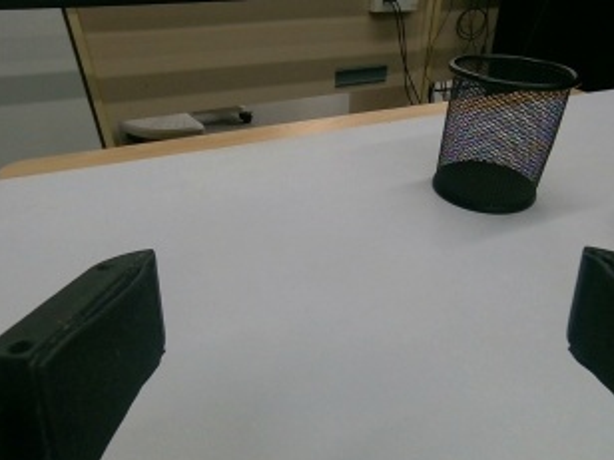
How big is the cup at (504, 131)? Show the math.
Physical span: about 12.6 cm
Endpoints: (493, 212), (515, 56)
Span in the image = sqrt((515 - 493)^2 + (212 - 56)^2) = 158 px
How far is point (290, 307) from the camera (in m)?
0.245
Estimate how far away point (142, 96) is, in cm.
134.6
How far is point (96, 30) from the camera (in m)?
1.197
